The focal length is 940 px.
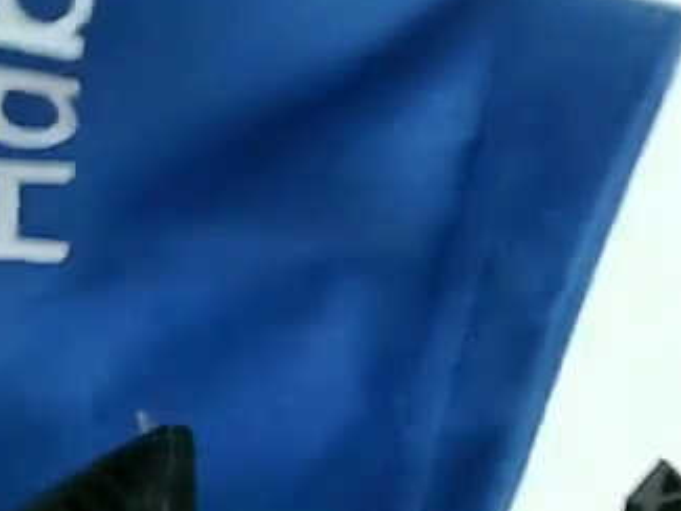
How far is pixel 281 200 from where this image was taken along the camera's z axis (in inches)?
5.92

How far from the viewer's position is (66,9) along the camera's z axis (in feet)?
0.469

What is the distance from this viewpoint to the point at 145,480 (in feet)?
0.377

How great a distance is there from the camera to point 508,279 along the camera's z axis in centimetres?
15.4

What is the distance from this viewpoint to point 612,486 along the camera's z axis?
0.587ft
